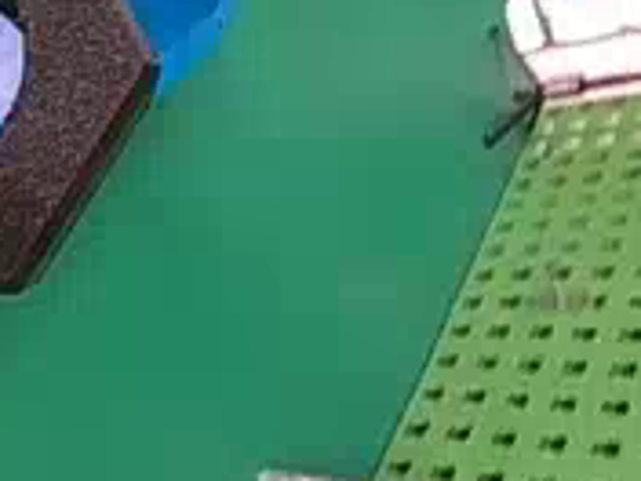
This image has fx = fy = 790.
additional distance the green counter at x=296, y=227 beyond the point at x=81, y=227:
199 mm
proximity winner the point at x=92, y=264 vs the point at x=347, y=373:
the point at x=92, y=264
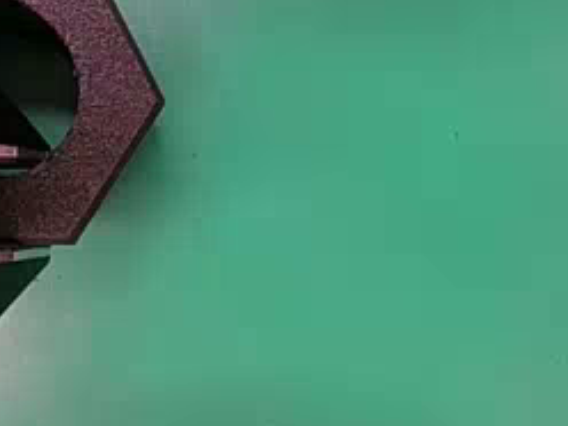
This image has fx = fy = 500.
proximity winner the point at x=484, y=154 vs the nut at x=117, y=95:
the nut at x=117, y=95
